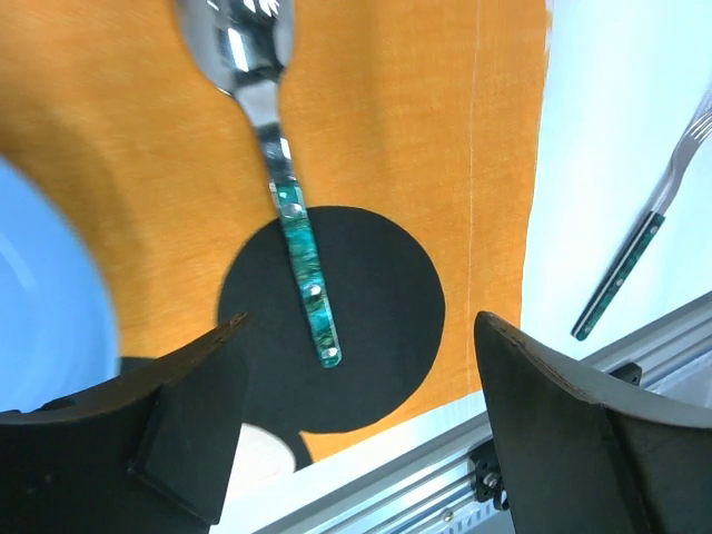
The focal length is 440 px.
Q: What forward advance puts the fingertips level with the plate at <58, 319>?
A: 1.3cm.
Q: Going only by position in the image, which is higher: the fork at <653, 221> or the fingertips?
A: The fork at <653, 221>.
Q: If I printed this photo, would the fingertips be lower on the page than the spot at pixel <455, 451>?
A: No.
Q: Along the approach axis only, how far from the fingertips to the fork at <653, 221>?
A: 15.8cm.
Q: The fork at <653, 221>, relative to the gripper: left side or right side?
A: Right.
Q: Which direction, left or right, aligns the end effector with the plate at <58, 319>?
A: Left.
